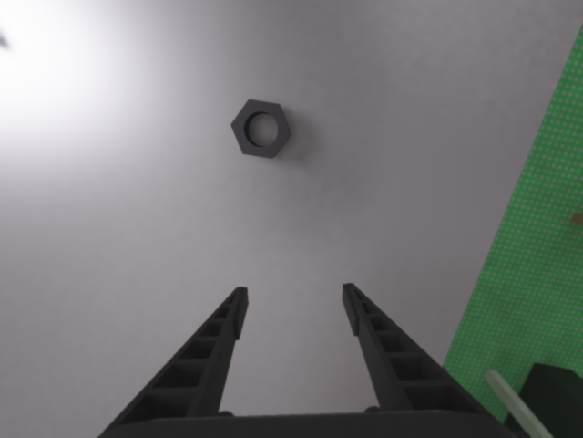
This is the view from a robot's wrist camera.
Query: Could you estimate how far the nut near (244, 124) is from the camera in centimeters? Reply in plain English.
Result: It's about 21.5 cm away.
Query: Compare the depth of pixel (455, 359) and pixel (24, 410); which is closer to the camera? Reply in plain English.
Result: It's pixel (24, 410).
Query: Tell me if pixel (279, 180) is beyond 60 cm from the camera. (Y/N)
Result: N
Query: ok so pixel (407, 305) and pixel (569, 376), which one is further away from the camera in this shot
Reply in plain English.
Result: My answer is pixel (569, 376).
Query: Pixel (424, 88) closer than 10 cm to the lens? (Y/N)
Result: N
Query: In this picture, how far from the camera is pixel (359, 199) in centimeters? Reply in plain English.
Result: Roughly 24.7 cm.
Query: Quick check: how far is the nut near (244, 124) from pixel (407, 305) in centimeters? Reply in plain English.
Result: Straight line: 21.0 cm.
